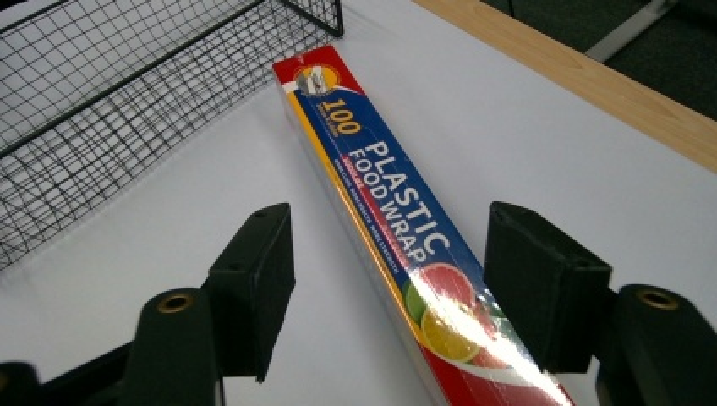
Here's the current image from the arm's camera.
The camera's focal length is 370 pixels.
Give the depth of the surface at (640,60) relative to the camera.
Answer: 123.4 cm or so.
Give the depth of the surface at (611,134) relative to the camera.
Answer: 30.1 cm or so.
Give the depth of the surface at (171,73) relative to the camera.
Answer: 37.2 cm or so.
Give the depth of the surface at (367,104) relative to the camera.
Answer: 26.4 cm or so.
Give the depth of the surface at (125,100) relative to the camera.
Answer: 35.8 cm or so.
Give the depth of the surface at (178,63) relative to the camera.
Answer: 38.1 cm or so.
